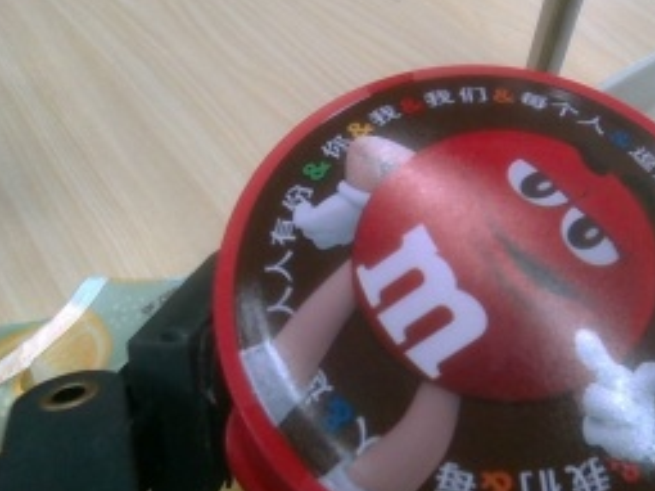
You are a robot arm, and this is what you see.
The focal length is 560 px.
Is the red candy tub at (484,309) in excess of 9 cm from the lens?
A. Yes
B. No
B
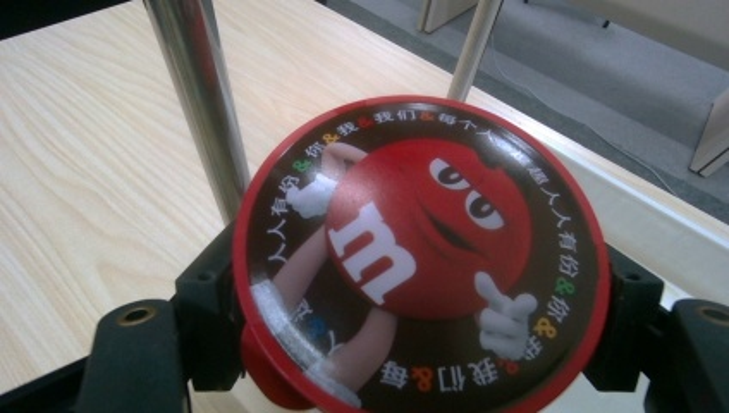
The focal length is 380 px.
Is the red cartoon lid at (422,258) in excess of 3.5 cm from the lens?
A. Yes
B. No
A
